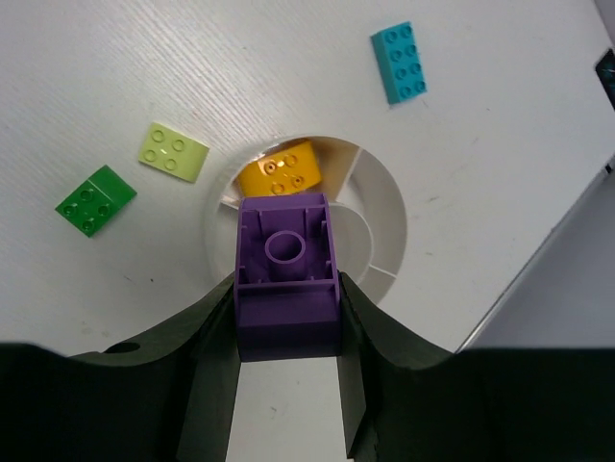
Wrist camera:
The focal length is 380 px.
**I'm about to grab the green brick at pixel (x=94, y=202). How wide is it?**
~3.2 cm

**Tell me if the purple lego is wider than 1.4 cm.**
Yes

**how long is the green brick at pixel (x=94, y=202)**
~4.8 cm

